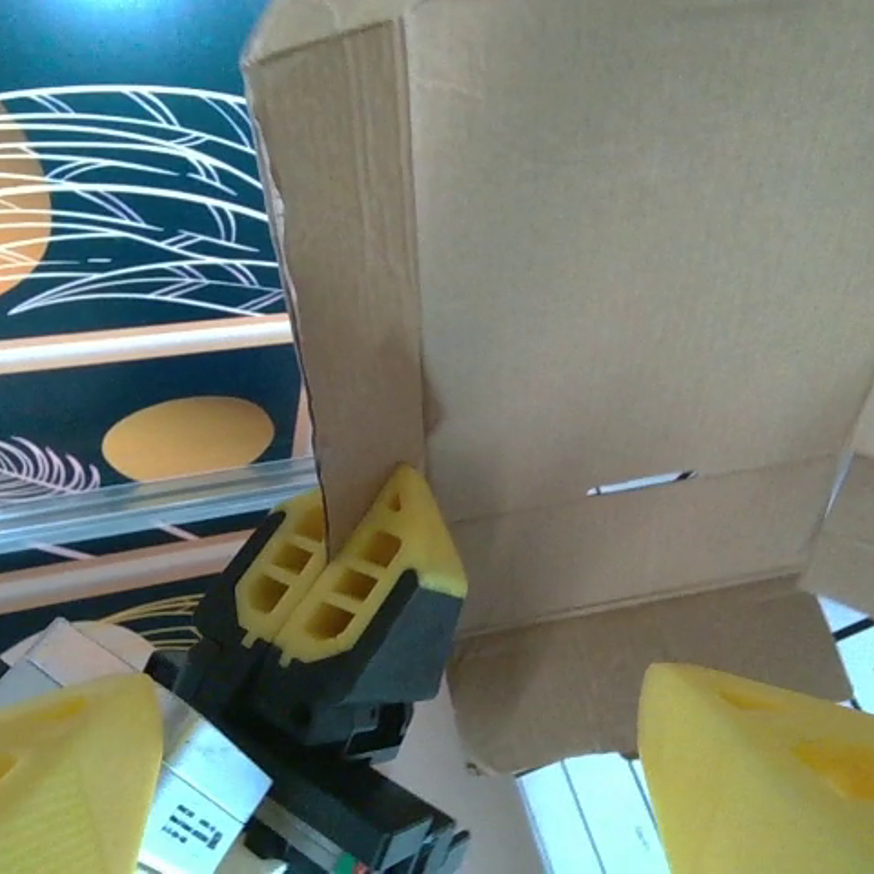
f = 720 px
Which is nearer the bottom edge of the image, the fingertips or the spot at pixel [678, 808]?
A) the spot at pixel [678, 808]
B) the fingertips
A) the spot at pixel [678, 808]
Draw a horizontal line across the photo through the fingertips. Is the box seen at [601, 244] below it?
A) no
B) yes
A) no
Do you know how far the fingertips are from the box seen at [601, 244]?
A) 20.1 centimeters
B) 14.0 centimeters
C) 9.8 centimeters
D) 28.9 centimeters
B) 14.0 centimeters
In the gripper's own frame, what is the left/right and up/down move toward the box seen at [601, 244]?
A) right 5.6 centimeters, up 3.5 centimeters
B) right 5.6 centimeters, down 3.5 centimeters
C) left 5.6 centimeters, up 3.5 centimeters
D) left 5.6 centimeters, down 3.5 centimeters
A) right 5.6 centimeters, up 3.5 centimeters
